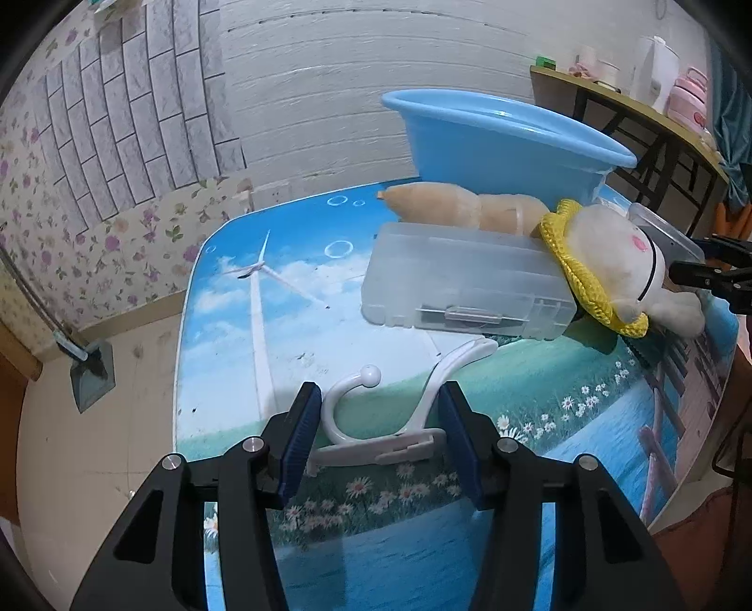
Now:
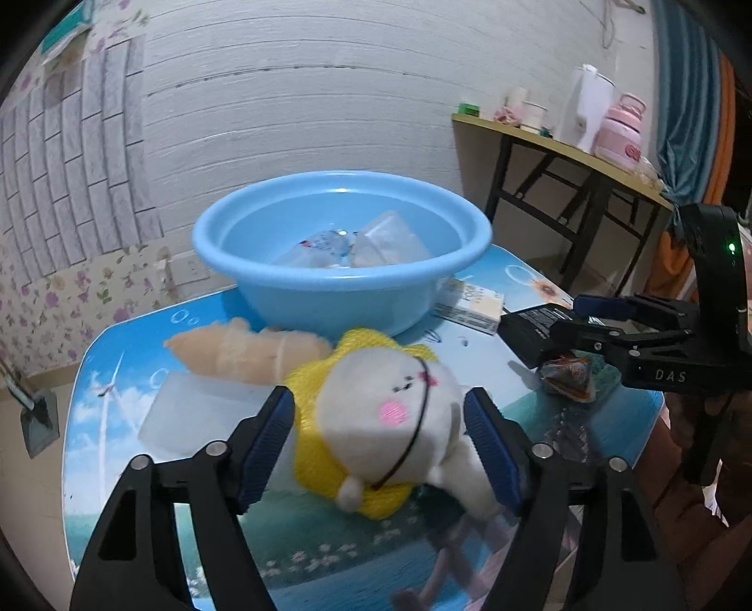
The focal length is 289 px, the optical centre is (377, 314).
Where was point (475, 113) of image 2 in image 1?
[552, 67]
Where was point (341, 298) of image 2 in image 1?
[560, 170]
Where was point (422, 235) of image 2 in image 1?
hidden
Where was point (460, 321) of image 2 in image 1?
hidden
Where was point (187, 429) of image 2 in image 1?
[443, 269]
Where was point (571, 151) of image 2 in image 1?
[648, 110]
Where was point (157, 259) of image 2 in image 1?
[238, 191]
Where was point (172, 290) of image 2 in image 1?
hidden
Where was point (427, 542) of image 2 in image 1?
[646, 382]
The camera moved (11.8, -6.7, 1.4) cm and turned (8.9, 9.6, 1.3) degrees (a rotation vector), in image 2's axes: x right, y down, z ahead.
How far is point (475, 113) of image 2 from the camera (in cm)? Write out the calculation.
Match in image 1: (552, 67)
Lens distortion: too large to triangulate
Depth by eye ≈ 70.2 cm
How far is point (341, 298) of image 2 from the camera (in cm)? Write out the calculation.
Match in image 1: (560, 170)
Lens distortion: too large to triangulate
Depth by eye ≈ 17.1 cm
